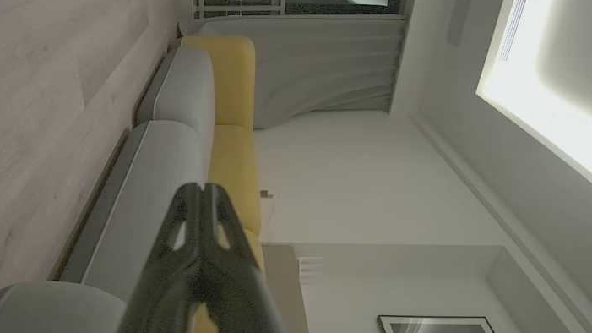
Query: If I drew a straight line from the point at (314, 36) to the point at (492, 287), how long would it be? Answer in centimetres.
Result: 257.3 cm.
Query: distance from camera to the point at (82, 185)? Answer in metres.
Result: 1.309 m.
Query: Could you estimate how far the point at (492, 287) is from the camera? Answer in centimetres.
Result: 315.7 cm.
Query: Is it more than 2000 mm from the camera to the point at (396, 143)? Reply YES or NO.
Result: YES.
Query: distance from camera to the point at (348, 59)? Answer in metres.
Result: 4.281 m.
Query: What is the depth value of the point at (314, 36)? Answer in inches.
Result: 161.4 in.
